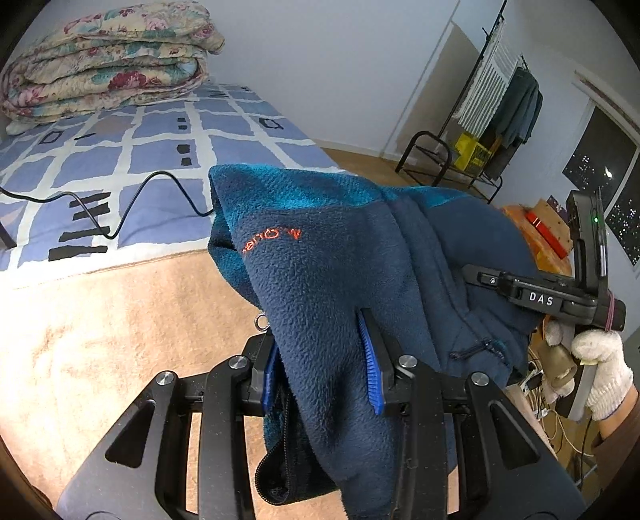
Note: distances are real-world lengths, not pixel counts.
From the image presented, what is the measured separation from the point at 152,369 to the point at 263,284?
4.43 inches

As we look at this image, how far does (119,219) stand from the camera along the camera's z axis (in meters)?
0.208

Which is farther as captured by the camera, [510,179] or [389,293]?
[510,179]

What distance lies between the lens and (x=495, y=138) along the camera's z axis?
159.3 cm

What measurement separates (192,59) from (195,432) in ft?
2.551

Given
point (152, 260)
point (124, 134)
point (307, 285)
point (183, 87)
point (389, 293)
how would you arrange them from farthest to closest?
1. point (183, 87)
2. point (124, 134)
3. point (152, 260)
4. point (389, 293)
5. point (307, 285)

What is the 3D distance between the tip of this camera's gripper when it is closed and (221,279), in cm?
11.0

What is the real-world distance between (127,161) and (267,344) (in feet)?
1.277

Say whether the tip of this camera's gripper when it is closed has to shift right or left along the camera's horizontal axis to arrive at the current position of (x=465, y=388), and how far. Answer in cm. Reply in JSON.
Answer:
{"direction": "right", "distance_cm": 4.7}

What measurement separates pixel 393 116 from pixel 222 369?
6.179 ft

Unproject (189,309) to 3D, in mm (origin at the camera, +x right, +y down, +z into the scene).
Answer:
(-101, 43, 168)

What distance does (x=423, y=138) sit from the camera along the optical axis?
156.4cm

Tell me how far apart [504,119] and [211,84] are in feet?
6.727

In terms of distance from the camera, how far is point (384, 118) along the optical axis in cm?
153.7

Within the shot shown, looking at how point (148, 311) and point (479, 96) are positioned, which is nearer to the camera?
point (148, 311)

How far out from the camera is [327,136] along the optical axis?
57.05 inches

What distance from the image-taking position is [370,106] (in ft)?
4.651

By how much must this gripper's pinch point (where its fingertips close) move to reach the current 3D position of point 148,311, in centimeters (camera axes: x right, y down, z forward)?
(-13.1, 0.9, 2.1)

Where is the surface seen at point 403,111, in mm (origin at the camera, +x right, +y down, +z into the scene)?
(609, -1047, 1544)

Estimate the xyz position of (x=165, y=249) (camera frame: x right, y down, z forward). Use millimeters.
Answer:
(-148, -3, 203)

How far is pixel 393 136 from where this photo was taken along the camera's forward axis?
5.572 ft

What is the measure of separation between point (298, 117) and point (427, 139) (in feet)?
3.129

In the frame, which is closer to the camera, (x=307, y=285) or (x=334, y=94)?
(x=307, y=285)

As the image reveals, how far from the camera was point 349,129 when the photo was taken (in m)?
1.493

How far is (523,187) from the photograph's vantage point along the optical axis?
7.077 ft

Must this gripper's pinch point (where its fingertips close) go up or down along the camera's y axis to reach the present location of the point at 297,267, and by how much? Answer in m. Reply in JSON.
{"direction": "up", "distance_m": 0.029}

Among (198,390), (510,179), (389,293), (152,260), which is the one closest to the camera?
(198,390)
